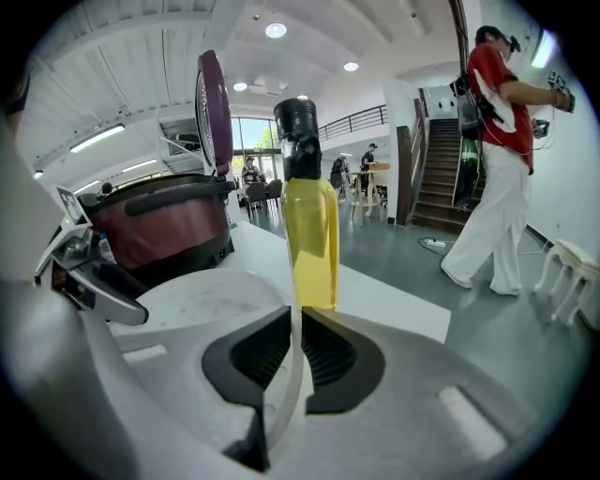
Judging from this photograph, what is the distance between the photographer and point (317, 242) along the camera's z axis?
10.3 centimetres

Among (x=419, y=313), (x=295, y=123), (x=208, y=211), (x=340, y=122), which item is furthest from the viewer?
(x=340, y=122)

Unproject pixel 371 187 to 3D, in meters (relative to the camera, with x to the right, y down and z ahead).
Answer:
(1.185, -0.757, 2.012)

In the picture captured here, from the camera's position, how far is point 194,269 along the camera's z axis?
0.735 feet

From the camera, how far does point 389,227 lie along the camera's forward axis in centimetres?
173.8

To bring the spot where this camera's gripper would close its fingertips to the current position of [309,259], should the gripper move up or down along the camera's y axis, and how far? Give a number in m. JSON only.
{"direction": "up", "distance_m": 0.035}

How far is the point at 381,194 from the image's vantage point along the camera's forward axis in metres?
2.116

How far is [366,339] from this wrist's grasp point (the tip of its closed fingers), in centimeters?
6.5

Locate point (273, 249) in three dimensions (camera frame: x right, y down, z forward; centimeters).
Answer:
(-5.8, 3.5, 35.1)

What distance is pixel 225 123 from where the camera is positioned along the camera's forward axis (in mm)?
196

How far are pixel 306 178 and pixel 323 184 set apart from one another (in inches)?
0.51

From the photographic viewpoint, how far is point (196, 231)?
0.703 ft

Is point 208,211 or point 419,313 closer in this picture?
point 419,313

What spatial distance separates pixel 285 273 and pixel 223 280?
0.116 m

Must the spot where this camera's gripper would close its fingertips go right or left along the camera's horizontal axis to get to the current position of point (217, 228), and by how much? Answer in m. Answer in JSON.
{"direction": "left", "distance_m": 0.149}

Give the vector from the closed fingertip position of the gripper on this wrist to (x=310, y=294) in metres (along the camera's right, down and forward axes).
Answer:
(0.020, 0.001, 0.017)

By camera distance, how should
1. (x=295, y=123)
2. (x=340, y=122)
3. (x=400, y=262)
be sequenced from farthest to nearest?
(x=340, y=122) → (x=400, y=262) → (x=295, y=123)

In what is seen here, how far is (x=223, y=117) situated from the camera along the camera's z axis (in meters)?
0.188

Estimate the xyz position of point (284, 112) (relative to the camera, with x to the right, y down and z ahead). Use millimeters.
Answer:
(-8, -85, 79)

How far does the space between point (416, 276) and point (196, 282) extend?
49.93 inches

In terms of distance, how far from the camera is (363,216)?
7.497 ft

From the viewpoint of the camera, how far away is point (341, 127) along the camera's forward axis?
5017mm

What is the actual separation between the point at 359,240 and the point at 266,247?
1.490 meters

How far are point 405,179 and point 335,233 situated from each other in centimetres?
207.9

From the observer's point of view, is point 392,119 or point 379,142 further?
point 379,142

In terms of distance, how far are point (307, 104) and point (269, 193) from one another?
137.65 inches

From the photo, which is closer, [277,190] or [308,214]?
[308,214]
